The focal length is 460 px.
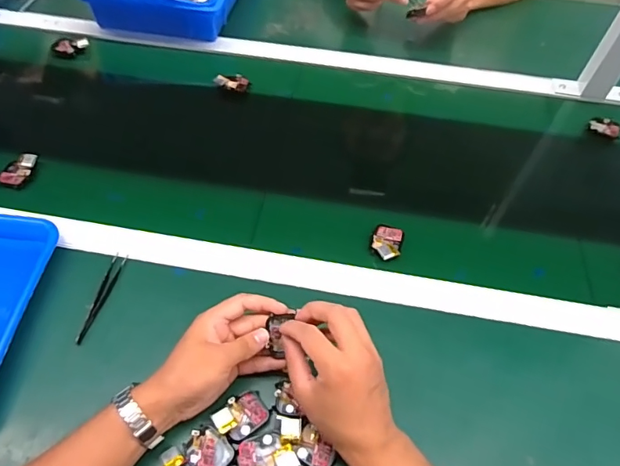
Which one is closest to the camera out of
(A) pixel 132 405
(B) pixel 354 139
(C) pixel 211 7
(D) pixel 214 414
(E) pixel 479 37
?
(A) pixel 132 405

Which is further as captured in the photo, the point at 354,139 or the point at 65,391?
the point at 354,139

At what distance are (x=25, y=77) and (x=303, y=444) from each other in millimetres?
1024

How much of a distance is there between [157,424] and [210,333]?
9.0 cm

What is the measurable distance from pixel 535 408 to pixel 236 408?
298mm

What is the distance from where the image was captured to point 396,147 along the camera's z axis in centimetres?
122.0

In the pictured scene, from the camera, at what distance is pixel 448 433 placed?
450 millimetres

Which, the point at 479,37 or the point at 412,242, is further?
the point at 479,37

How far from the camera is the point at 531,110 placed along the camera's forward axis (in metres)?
0.852

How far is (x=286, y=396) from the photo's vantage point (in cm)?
44.2

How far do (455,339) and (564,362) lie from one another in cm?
11.0

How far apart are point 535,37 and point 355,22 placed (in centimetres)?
35.3

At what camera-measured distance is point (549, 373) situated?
484mm

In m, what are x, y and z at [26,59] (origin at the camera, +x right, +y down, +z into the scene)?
(-0.616, -0.374, 0.999)

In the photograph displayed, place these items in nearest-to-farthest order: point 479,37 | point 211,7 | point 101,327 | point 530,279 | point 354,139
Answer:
point 101,327 → point 530,279 → point 211,7 → point 479,37 → point 354,139

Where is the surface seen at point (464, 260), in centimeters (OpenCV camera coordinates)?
(19.2, 3.6, 58.8)

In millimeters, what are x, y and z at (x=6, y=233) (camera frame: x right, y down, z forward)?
(-343, 1, 508)

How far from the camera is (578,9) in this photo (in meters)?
0.901

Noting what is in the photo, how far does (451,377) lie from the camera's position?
47.9cm

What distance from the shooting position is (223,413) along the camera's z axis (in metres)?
0.427

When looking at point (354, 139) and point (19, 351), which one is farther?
point (354, 139)

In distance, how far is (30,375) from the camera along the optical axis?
17.35 inches

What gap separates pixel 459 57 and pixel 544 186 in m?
0.327
